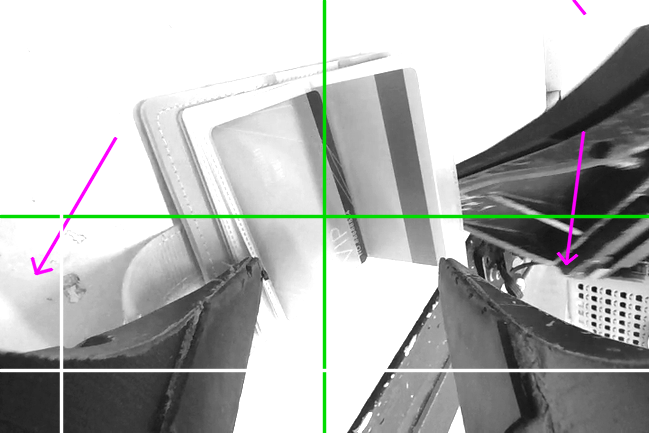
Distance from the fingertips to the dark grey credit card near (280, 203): 0.038 meters.
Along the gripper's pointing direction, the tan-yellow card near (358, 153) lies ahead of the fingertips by 0.051 meters.
